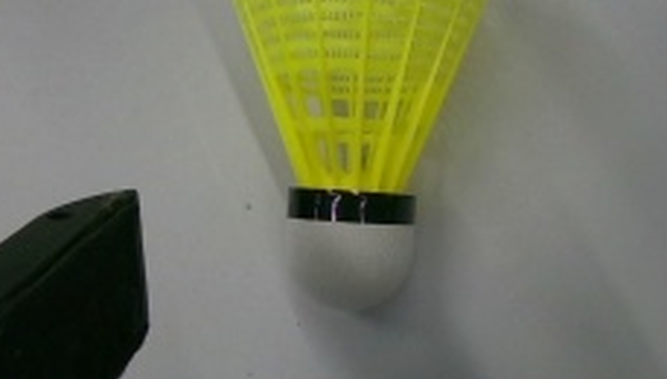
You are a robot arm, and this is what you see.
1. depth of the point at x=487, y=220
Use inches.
It's roughly 5.5 inches from the lens.
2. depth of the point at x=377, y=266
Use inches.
It's roughly 4.8 inches from the lens.
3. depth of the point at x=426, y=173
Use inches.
It's roughly 5.8 inches from the lens.
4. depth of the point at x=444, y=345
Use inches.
It's roughly 5.3 inches from the lens.
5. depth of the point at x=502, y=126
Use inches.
It's roughly 5.8 inches from the lens.
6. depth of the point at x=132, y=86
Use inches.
It's roughly 6.7 inches from the lens.
